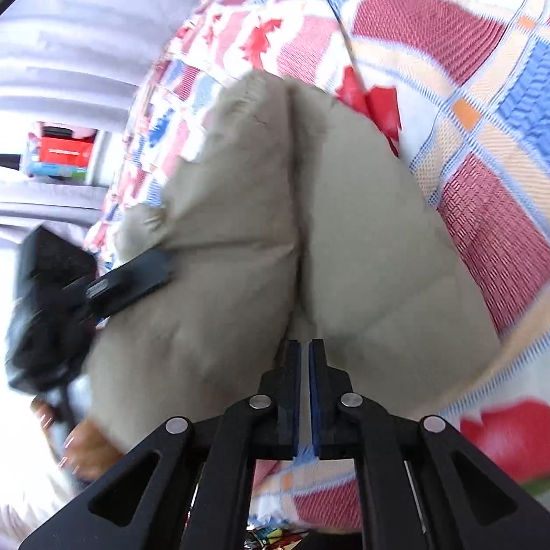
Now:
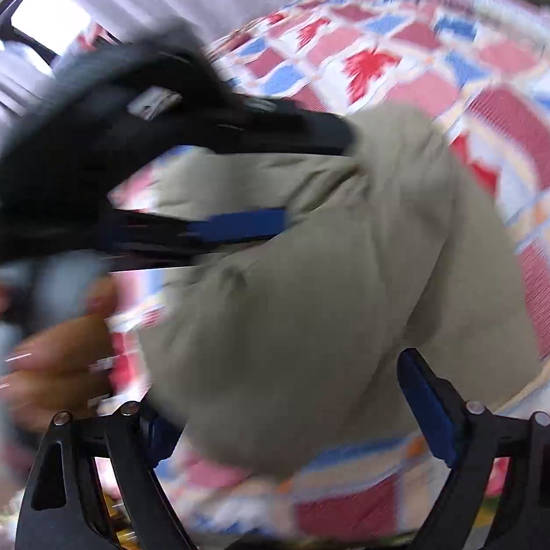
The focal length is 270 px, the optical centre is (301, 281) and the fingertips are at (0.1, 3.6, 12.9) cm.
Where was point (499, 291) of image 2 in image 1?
[415, 254]
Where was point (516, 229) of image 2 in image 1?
[437, 154]
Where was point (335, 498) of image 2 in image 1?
[324, 491]
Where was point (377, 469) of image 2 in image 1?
[346, 465]
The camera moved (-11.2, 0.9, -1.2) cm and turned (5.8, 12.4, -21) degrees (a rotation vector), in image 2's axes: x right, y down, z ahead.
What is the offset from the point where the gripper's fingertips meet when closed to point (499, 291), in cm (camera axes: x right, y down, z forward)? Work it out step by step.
In image 1: (415, 254)
Lens distortion: too large to triangulate
Depth ≈ 15.4 cm
Right of the camera ≈ 14.1 cm
Down from the camera ≈ 0.7 cm
From the fingertips = (right, down, depth) - fingertips = (14.1, 0.7, 15.4) - (0.1, 3.6, 12.9) = (14.0, -2.9, 2.5) cm
Between the fingers? no
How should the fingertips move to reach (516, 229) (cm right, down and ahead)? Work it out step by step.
In image 1: (437, 154)
Lens distortion: too large to triangulate
Depth ≈ 17.5 cm
Right of the camera ≈ 18.6 cm
Down from the camera ≈ -4.5 cm
From the fingertips = (right, down, depth) - fingertips = (18.6, -4.5, 17.5) - (0.1, 3.6, 12.9) = (18.5, -8.1, 4.6) cm
Between the fingers? no
